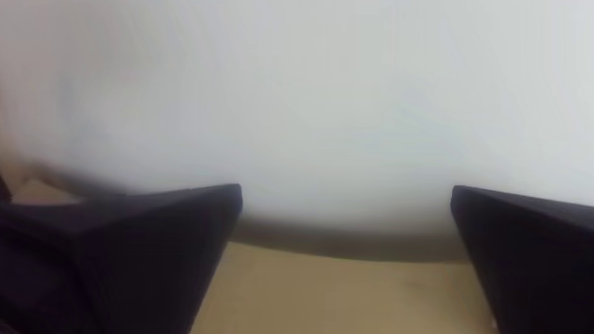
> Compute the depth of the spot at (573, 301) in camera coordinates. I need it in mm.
46 millimetres
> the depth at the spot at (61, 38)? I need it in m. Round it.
0.54 metres
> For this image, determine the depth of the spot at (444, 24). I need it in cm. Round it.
37 centimetres
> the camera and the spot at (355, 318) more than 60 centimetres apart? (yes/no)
no
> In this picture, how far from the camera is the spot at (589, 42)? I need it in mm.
311 millimetres
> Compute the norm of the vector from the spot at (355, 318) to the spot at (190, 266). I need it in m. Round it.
0.39 metres
